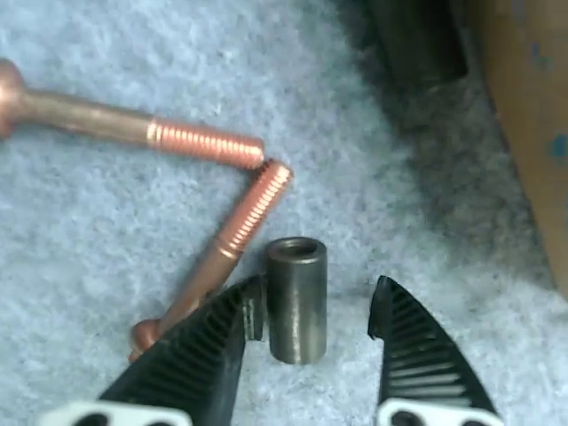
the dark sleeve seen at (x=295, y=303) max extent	3.6 centimetres.
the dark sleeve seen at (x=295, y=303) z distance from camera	10.7 centimetres.
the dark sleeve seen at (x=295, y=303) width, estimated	1.6 centimetres.
